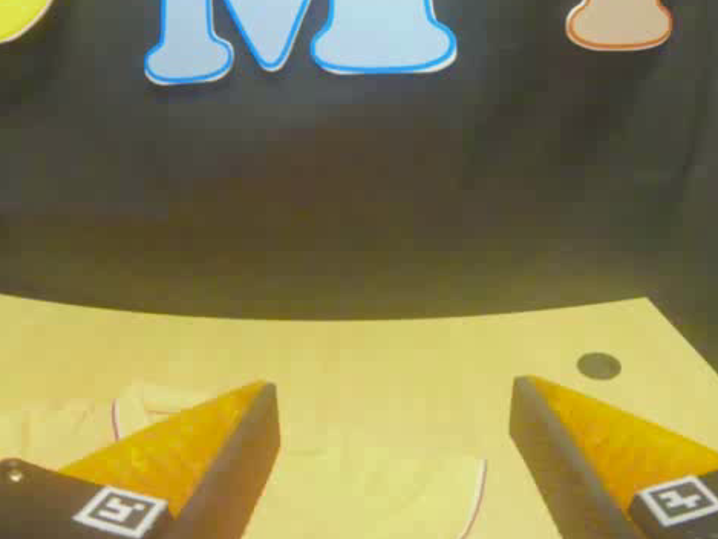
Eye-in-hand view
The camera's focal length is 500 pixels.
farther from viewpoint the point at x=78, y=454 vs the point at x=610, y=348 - The point at x=610, y=348.
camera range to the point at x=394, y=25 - 41 cm.
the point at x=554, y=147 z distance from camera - 49 cm.
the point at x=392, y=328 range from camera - 63 cm.
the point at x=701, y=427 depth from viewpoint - 40 cm.
